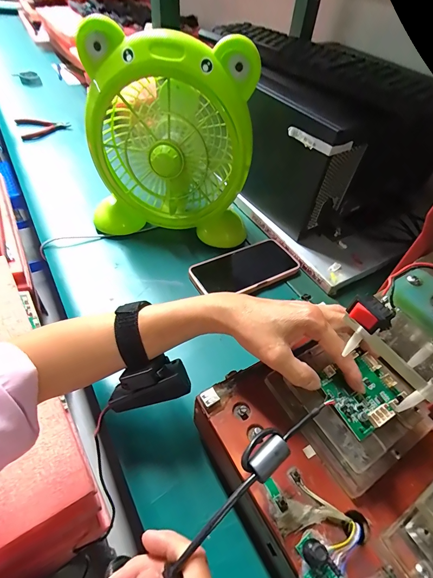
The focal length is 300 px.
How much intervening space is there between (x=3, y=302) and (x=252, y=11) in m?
1.284

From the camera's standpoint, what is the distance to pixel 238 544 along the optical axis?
263 millimetres

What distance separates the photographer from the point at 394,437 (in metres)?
0.234

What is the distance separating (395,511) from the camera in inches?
8.66

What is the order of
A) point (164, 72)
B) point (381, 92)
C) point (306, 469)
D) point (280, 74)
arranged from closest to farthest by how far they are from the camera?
point (306, 469), point (164, 72), point (381, 92), point (280, 74)

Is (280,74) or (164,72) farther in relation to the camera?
(280,74)

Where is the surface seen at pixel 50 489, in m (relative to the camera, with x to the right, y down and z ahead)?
(-0.198, 0.239, 0.357)

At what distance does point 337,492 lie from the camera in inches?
8.91

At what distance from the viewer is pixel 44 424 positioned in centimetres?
40.1

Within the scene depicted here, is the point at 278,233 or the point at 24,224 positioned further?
the point at 24,224

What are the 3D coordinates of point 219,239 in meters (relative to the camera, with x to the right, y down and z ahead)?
(0.006, -0.086, 0.536)

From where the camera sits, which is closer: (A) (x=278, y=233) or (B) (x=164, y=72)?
(B) (x=164, y=72)

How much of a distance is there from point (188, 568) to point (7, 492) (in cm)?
29.4

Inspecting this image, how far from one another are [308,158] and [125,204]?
0.299 meters

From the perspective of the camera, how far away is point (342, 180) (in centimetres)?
47.5

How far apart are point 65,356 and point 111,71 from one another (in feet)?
1.166

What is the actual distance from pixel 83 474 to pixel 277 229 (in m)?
0.466

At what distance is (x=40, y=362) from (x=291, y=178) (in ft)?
1.426

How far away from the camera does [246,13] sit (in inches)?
44.39

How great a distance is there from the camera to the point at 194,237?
53.6 cm

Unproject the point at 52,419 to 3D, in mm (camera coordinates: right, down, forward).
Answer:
(-220, 176, 407)

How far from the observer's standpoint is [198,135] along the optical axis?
17.03 inches

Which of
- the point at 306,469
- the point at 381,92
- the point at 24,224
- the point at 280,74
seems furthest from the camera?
the point at 24,224
